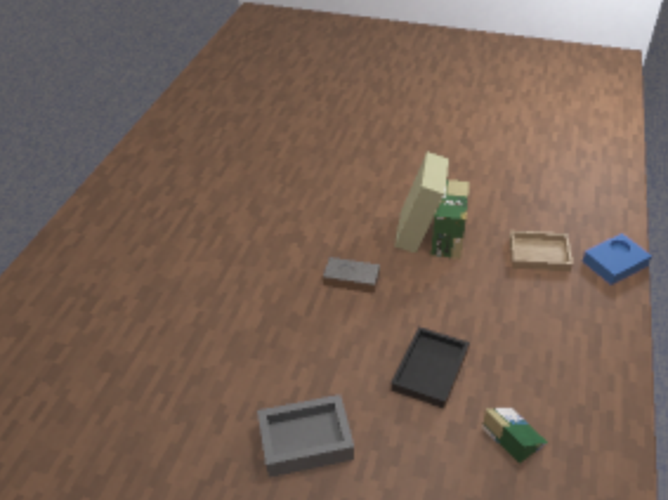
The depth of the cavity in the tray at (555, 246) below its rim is 1.1 cm.
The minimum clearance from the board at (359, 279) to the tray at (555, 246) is 18.1 cm.
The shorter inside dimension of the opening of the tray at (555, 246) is 5.5 cm.
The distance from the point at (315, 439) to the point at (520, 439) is 21.8 cm.
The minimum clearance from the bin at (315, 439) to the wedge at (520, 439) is 14.7 cm.
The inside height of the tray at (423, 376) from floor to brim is 1.0 cm.
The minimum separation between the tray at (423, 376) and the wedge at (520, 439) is 4.7 cm.
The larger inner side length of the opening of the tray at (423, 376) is 8.4 cm.
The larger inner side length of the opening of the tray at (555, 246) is 7.2 cm.
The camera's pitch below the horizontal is 42 deg.
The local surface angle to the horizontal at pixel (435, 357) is 0 deg.
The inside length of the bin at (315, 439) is 7.5 cm.
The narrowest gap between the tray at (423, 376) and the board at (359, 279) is 8.8 cm.
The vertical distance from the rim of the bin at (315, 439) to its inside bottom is 1.7 cm.
